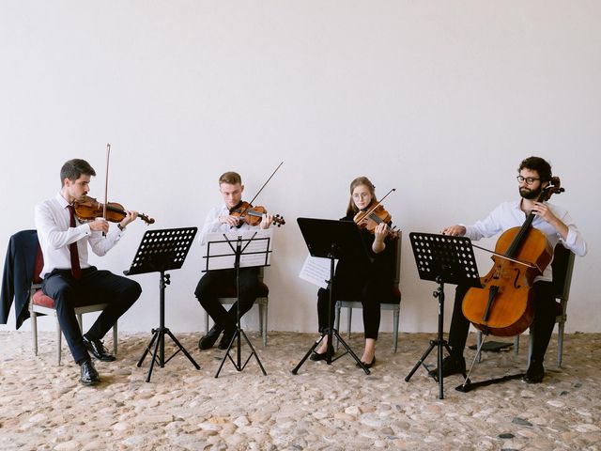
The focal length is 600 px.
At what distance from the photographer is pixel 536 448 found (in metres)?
2.67

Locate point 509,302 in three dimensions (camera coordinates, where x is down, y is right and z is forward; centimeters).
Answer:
(42, 114, 328)

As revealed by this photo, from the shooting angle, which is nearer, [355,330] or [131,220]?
[131,220]

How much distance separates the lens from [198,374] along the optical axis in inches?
145

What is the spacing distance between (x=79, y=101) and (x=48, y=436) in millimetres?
2675

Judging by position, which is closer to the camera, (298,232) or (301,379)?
(301,379)

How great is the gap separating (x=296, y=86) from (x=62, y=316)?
233 centimetres

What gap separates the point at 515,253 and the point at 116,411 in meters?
2.30

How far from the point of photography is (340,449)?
2664 mm

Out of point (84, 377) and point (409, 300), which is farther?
point (409, 300)

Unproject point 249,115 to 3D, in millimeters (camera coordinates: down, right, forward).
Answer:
(-842, -391, 4586)

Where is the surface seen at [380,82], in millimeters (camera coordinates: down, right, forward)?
(-1085, 609, 4555)

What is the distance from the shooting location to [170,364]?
3.86 meters

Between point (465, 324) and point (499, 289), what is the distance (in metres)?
0.45

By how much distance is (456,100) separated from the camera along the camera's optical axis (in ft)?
14.9

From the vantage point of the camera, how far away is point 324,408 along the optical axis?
3.14m

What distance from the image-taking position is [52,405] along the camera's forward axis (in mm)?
3162

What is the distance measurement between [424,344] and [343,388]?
1.17 meters

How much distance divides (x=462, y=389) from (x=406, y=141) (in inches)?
77.8

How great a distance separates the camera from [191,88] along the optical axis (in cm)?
457

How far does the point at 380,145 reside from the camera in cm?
459
